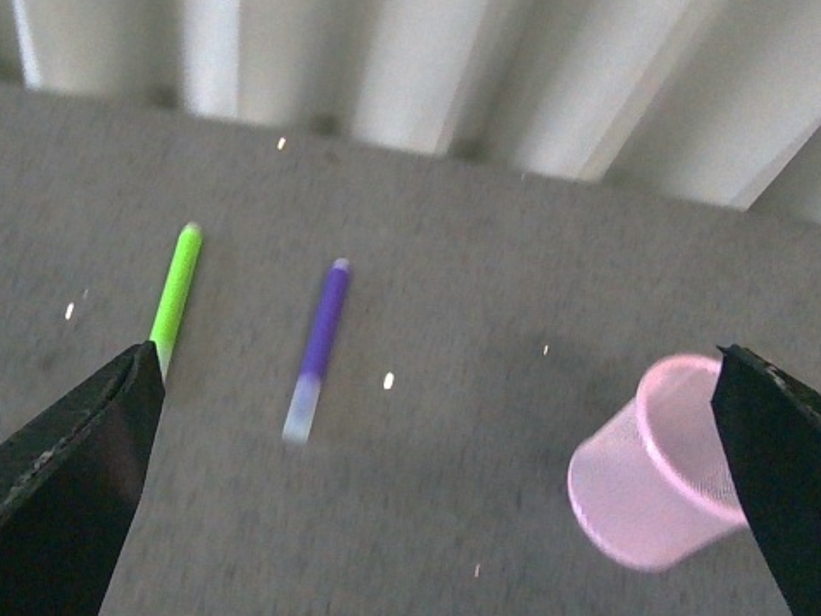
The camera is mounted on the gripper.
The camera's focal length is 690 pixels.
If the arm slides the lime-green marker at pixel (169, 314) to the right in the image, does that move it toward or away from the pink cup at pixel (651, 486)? toward
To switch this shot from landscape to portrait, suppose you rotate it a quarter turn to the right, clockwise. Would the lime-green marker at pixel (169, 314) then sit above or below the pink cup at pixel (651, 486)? above
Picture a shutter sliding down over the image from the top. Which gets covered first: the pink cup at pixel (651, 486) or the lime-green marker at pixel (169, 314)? the lime-green marker
